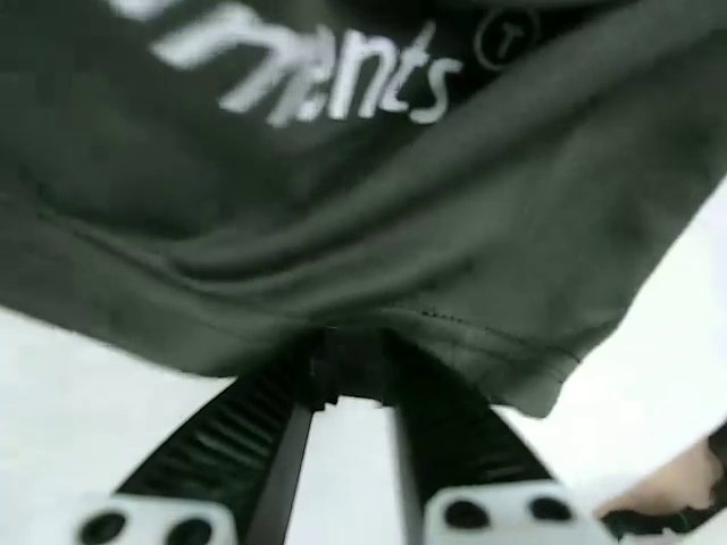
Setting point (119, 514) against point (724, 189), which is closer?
point (119, 514)

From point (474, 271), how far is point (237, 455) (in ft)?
0.22

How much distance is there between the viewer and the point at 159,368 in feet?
0.44

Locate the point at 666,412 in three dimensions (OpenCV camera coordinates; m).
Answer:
(0.092, 0.042, 0.156)

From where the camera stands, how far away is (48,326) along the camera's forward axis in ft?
0.41

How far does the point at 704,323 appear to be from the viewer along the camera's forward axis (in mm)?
140

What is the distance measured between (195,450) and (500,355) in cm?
7.9

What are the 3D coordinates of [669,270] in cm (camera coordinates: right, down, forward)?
(7.8, -0.1, 13.1)

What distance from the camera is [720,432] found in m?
0.16

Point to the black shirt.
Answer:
(399, 227)

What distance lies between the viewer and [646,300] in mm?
135

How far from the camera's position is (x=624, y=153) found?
0.11 metres

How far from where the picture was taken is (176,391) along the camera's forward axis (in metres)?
0.14

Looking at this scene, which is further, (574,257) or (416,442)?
(574,257)

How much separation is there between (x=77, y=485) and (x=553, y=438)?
143 mm

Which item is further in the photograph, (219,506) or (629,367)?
(629,367)

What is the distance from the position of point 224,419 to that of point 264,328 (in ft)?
0.10

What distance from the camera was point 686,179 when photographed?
4.53 inches
